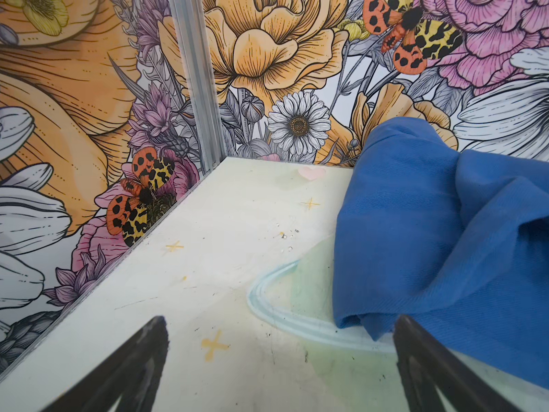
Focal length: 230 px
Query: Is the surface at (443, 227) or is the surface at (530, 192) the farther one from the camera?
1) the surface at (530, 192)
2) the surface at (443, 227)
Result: 2
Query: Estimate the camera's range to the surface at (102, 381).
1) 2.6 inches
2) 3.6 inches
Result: 1
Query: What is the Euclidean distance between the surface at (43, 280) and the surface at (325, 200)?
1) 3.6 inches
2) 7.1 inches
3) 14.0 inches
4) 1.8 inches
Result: 3
